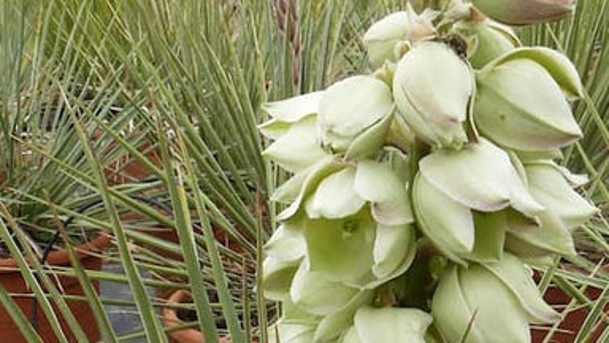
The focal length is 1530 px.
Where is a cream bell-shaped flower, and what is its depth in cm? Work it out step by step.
Location: (351, 221)
Edges: (275, 196), (414, 235)
Size in the image = sqrt((414 - 275)^2 + (235 - 196)^2) = 144 px
True size: about 6.4 cm
Distance = focal length * true size / size in the image = 1530 * 6.4 / 144 = 68.0 cm
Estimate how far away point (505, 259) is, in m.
0.685
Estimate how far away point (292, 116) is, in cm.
70.7
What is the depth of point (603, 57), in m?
1.474
